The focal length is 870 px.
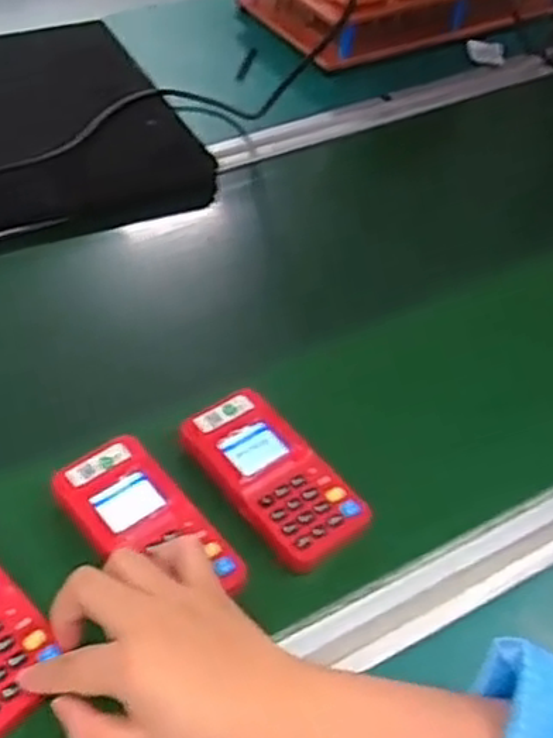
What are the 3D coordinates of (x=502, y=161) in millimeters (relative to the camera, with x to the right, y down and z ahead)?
(285, -268, 1154)

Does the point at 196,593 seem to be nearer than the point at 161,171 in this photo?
Yes

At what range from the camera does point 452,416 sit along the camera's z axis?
135.1 centimetres

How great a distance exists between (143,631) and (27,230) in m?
0.399

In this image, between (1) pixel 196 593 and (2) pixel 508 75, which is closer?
(1) pixel 196 593

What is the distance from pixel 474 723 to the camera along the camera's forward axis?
0.412m

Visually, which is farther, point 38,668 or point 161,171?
point 161,171

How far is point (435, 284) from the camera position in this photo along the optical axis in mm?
1266

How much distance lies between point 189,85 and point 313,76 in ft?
0.441

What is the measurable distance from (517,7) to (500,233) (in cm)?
27.6

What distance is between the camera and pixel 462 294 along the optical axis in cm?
124.5

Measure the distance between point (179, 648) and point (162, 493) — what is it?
0.134m

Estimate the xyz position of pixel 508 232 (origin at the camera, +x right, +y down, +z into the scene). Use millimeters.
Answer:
(293, -178, 1164)

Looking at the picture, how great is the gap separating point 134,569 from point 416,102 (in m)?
0.668

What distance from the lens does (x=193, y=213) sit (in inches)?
30.24

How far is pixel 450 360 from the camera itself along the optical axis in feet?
4.277

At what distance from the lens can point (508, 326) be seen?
3.953ft

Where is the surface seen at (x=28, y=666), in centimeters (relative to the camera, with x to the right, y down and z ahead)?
(-12.9, 15.4, 44.3)

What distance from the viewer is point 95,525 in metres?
0.514

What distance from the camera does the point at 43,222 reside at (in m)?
0.702

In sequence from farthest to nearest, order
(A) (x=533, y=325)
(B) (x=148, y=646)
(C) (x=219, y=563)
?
(A) (x=533, y=325)
(C) (x=219, y=563)
(B) (x=148, y=646)

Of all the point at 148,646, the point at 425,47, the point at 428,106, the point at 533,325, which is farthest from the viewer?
the point at 533,325

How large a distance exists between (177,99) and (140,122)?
5.3cm
